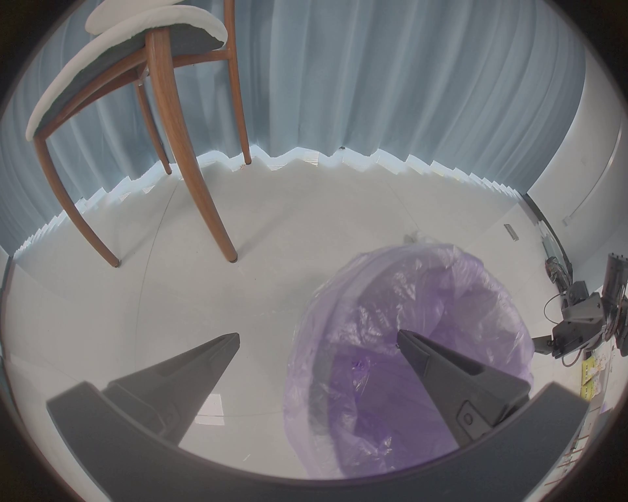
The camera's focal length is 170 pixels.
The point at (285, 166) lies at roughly 59.3 cm from the camera.
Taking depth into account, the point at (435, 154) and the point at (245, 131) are 88.3 cm apart.
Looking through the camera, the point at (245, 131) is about 47.0 cm away.
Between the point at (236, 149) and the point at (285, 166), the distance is 19.4 cm.
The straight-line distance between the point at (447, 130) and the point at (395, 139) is 28.6 cm.
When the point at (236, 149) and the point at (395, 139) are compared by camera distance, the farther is the point at (395, 139).
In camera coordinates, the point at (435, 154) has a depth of 67.6 cm.
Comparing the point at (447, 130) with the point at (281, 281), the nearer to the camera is the point at (281, 281).
